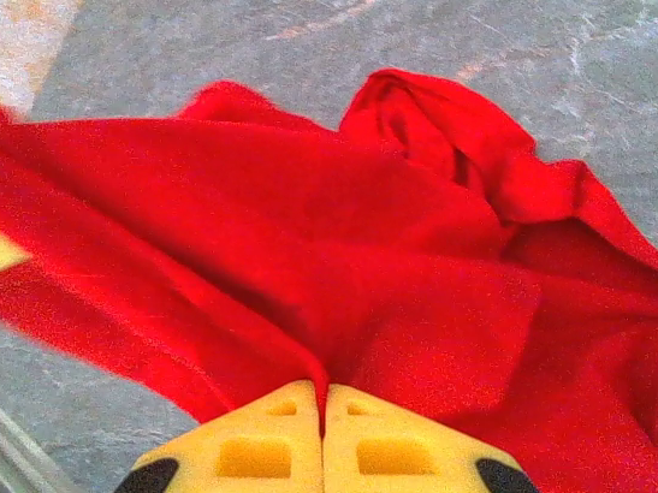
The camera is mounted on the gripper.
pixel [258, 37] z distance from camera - 40.1 centimeters
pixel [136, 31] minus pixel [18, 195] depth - 42.2 centimeters
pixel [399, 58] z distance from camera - 32.1 centimeters
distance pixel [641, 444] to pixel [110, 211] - 19.4 centimeters
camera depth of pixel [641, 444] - 17.3 centimeters
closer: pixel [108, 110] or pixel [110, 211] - pixel [110, 211]
